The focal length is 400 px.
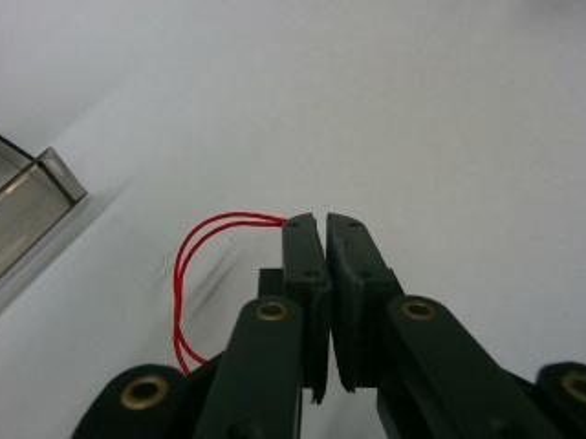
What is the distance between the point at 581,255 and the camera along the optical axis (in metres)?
0.155

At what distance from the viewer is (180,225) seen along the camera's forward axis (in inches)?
6.21

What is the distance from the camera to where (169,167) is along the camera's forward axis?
17.2 cm

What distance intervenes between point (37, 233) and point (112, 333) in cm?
5.0

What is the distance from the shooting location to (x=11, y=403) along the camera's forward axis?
4.92 inches

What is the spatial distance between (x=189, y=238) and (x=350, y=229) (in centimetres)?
8.1

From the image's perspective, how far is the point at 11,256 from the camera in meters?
0.143

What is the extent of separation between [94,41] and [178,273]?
5.86 inches

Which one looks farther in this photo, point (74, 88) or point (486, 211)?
point (74, 88)

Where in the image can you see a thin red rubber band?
[191, 282]

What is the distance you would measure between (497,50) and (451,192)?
10.4 centimetres

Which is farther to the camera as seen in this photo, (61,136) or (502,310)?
(61,136)

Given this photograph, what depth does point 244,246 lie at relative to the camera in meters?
0.154

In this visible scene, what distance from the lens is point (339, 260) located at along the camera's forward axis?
0.084 m

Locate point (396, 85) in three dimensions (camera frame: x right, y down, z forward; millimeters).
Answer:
(52, -68, 201)

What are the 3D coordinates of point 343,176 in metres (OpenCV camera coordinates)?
(0.022, -0.019, 0.172)

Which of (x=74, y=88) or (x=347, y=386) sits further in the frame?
(x=74, y=88)

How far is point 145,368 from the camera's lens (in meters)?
0.060
